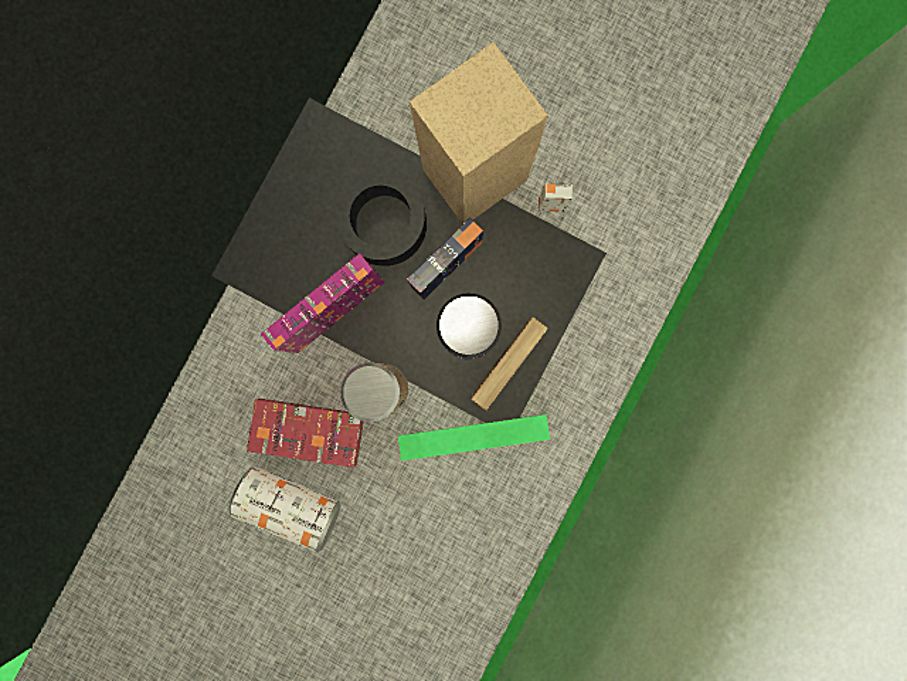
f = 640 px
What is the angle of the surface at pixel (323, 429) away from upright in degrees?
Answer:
90
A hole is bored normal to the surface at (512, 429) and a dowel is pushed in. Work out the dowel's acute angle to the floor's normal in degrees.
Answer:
0
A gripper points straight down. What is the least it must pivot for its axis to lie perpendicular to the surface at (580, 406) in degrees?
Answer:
0
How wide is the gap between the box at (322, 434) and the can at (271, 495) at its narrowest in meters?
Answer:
0.016
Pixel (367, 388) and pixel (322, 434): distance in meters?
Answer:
0.135
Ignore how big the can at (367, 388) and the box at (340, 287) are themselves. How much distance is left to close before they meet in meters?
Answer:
0.074
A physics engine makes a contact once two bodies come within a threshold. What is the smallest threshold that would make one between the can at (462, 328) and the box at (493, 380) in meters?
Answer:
0.016
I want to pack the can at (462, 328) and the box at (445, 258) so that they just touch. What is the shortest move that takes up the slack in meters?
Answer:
0.033
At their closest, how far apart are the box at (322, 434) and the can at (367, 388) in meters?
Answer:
0.008
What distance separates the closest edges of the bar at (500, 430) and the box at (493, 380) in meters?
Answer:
0.021
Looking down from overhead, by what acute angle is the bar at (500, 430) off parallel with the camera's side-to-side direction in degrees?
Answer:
8
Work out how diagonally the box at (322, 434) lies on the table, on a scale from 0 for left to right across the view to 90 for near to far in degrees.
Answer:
8
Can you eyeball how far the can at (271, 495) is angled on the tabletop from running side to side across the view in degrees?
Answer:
22
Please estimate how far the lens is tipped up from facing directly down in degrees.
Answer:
3
